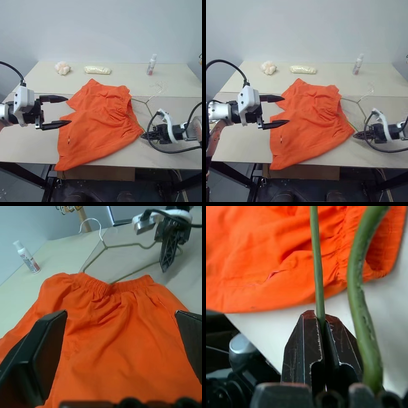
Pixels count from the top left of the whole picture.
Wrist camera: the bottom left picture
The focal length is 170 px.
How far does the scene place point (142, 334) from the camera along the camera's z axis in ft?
0.936

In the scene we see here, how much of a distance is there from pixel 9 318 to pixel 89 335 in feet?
1.018

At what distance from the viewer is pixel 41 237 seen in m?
0.901

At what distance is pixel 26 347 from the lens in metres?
0.066

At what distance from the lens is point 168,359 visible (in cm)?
24.2

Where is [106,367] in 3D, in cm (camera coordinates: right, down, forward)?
(0.8, 9.5, 26.1)

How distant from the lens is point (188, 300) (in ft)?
1.039

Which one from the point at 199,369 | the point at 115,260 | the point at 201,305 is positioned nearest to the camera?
the point at 199,369

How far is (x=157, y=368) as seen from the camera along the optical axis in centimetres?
23.9

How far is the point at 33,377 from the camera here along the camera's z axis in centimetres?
6.4

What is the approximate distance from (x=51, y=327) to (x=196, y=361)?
74 millimetres

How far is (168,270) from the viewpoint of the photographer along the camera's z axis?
1.321 feet

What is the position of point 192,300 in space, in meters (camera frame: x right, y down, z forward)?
(0.175, -0.012, 0.314)

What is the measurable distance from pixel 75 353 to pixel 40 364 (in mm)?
243

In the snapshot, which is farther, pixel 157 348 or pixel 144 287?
pixel 144 287

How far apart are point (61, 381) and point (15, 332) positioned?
20.6cm

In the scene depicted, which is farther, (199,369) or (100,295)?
(100,295)
